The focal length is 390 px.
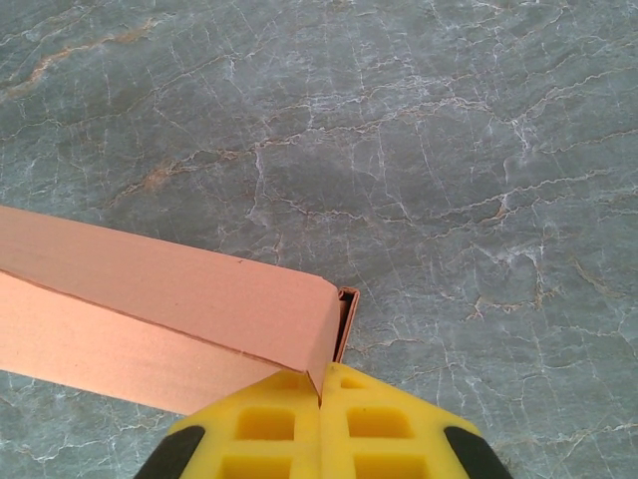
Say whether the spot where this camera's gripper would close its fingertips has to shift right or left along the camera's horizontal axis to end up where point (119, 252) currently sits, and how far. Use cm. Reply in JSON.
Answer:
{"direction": "left", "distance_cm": 5.2}

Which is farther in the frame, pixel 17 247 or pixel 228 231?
pixel 228 231

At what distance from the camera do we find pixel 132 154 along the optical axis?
23.3 cm

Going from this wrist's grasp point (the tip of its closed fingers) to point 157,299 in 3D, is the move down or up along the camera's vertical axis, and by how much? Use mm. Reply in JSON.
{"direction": "up", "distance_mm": 21}

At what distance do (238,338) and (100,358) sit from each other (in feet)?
0.185

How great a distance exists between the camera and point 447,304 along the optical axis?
0.201 metres

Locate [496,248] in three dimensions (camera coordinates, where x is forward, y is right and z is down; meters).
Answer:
(0.204, 0.091, 0.007)

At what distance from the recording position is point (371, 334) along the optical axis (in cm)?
20.2

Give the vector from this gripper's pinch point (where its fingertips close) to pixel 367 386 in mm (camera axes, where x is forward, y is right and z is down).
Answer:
(-15, 9, -5)

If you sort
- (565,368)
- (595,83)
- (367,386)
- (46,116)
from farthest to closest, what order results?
(46,116)
(595,83)
(565,368)
(367,386)

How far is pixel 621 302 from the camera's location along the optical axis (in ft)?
0.636

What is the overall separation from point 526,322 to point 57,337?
199mm

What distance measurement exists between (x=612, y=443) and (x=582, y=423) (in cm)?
1.5

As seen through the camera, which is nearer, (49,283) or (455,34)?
(49,283)

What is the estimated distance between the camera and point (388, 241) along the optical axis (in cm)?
21.0

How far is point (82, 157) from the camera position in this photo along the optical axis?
0.235 meters

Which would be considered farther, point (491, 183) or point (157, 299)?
point (491, 183)

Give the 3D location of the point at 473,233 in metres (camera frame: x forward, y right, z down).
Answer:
(0.207, 0.080, -0.002)

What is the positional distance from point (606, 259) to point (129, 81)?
29.2cm

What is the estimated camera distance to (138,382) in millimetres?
113

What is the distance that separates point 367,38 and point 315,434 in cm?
23.0

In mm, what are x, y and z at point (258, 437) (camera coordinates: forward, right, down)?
(73, -12, 38)

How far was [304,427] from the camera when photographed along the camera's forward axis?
0.210 ft

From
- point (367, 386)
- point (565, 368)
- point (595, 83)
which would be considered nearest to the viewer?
point (367, 386)

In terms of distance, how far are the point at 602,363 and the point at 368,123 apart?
172 millimetres

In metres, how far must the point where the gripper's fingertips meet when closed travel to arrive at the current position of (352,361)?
0.111

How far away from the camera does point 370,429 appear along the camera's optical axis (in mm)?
73
